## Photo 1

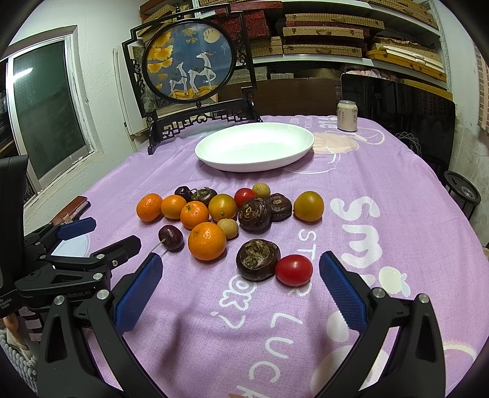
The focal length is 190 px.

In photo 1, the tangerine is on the left.
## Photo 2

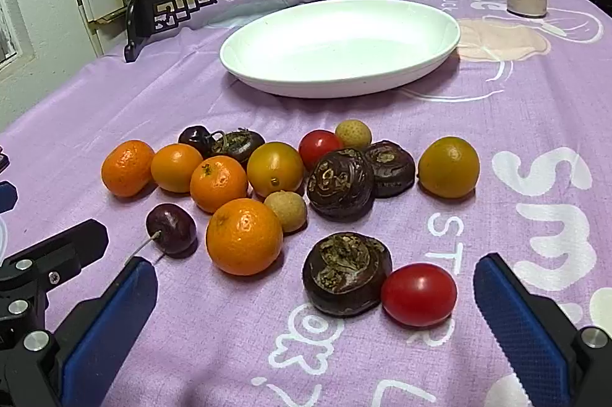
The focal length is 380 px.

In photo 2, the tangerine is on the left.
